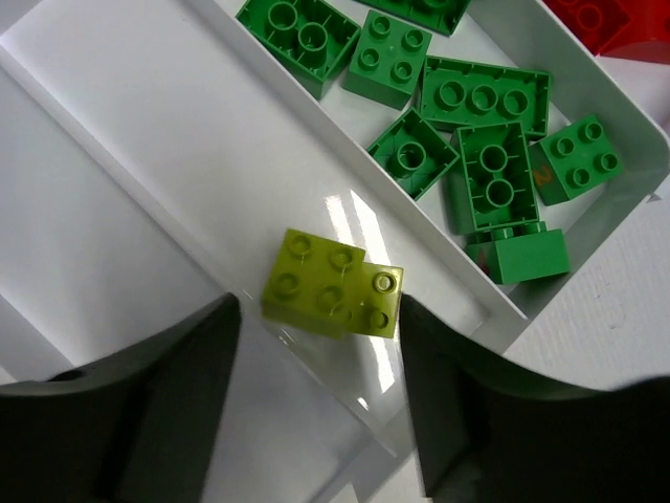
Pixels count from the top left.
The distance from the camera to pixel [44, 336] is 7.3 in.
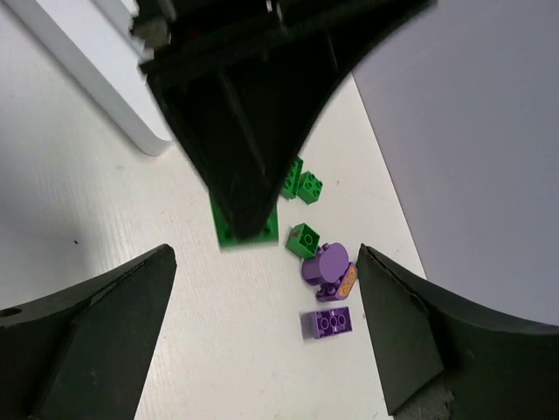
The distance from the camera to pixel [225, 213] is 6.0 in.
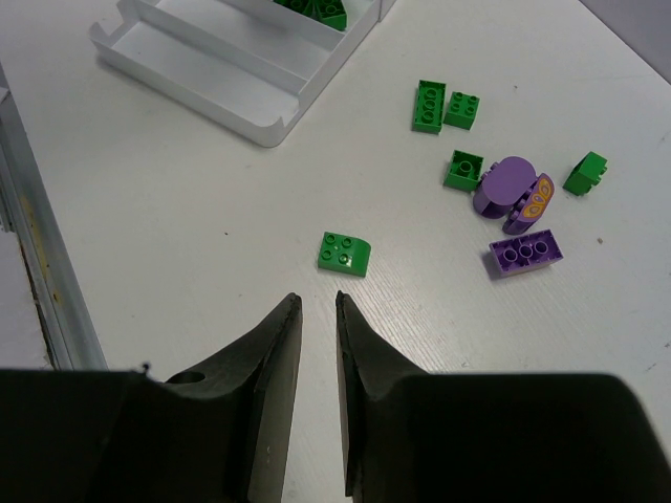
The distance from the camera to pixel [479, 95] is 19.1 in.
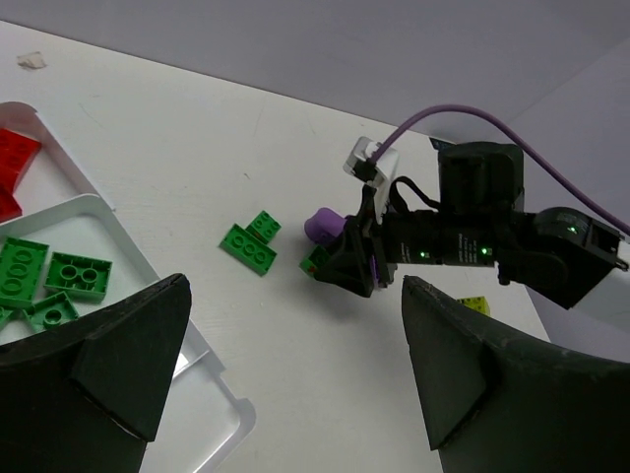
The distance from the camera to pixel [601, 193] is 28.9 in.
